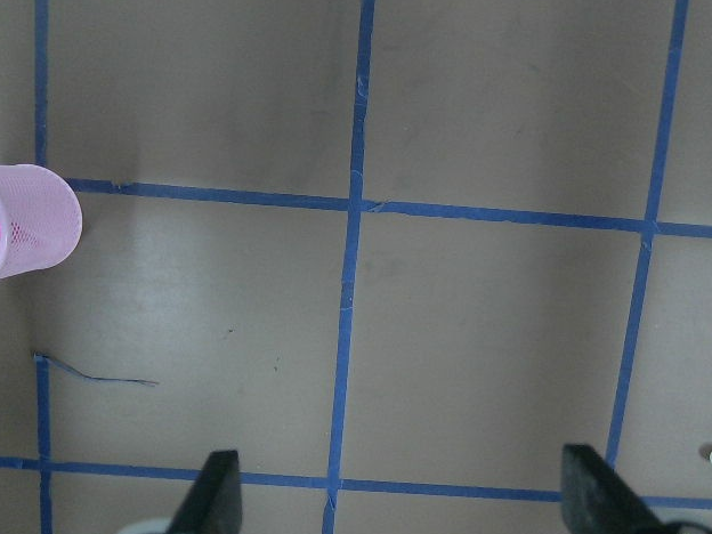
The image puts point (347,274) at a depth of 42.9 centimetres.
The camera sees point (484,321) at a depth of 43.5 centimetres.
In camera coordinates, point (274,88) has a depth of 40.5 centimetres.
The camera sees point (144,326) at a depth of 43.5 centimetres.
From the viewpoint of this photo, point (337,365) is 44.1 centimetres away.
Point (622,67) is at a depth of 40.2 centimetres.
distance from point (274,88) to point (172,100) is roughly 7.9 centimetres
